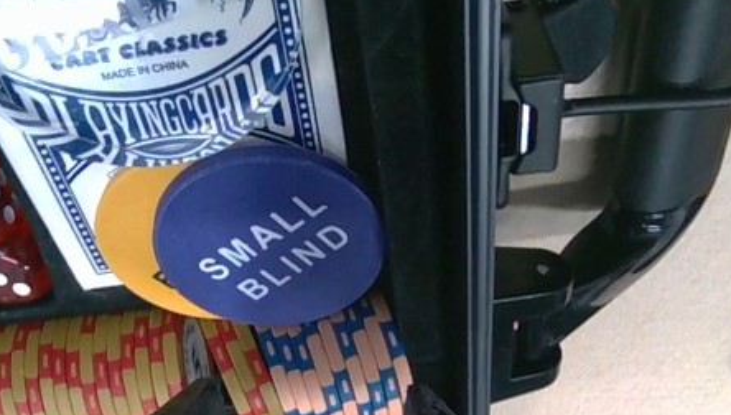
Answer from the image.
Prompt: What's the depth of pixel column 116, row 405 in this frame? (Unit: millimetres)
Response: 160 millimetres

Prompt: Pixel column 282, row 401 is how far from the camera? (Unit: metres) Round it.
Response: 0.16 metres

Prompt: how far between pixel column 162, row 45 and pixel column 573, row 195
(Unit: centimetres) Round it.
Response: 11 centimetres

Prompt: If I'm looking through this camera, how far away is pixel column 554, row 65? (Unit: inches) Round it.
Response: 4 inches

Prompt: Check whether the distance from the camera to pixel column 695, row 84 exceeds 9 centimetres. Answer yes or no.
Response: yes

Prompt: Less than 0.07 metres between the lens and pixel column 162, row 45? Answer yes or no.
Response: no

